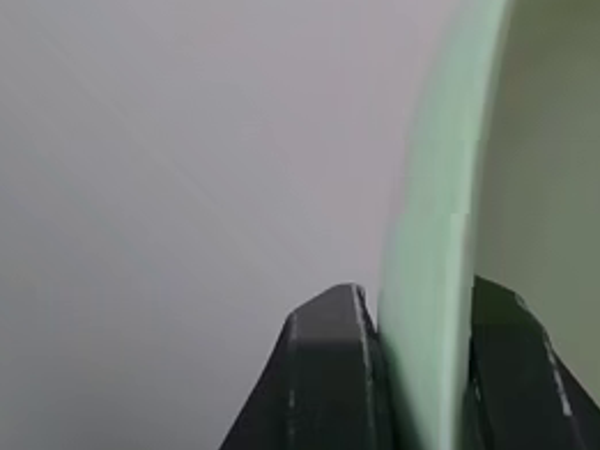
3D distance between the point at 417,189 and the point at 152,37: 0.755 metres
3D distance between the point at 552,414 and the point at 552,448: 0.003 metres
3D distance between the point at 120,141 and the point at 456,405: 0.848 metres
